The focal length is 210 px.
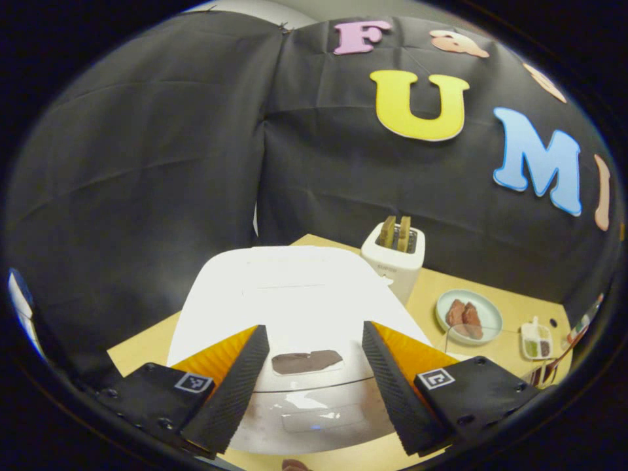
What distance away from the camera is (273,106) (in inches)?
30.45

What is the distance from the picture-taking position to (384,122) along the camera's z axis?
0.587m

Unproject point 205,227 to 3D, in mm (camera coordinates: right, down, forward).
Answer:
(-463, -38, 810)

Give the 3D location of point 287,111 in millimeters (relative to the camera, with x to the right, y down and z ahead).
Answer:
(-112, -607, 750)

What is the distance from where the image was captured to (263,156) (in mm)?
916

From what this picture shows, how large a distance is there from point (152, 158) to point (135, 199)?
0.177 meters

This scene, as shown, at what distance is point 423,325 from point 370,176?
1.849 feet

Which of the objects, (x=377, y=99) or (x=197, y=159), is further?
(x=197, y=159)

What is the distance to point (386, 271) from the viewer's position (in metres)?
0.415

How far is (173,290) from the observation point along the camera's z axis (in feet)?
2.504

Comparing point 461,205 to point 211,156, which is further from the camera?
point 211,156

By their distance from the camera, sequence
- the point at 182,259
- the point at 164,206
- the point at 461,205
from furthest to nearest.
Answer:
the point at 182,259
the point at 164,206
the point at 461,205

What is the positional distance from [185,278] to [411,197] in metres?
0.990

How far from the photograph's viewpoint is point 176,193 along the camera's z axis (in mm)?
664

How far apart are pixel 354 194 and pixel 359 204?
0.046 metres

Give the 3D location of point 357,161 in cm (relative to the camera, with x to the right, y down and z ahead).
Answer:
(15.6, -29.9, 69.5)

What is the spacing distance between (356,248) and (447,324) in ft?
1.639

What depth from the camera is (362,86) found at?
56.0 centimetres

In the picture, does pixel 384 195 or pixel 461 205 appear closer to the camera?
pixel 461 205

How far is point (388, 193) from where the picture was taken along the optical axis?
0.683 m

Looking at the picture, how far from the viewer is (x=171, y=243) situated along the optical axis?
2.326 feet

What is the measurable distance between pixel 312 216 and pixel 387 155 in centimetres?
43.1

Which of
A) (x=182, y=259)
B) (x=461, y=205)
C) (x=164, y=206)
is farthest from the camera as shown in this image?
(x=182, y=259)
